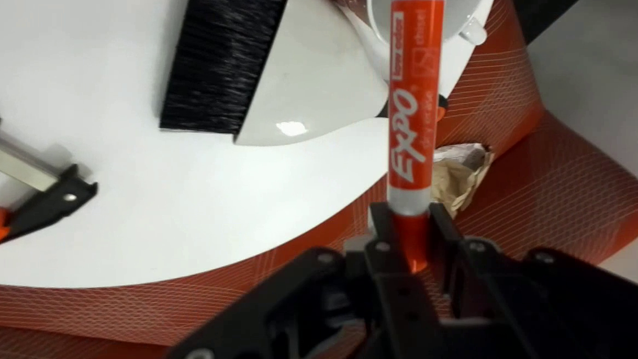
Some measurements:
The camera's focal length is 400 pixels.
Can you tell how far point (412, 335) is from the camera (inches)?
3.2 inches
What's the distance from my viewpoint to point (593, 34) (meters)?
1.247 meters
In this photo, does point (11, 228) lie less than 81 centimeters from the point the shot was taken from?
Yes
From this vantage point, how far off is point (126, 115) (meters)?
0.333 meters
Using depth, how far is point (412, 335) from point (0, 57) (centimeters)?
32.1 centimeters
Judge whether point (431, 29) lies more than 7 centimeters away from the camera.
Yes
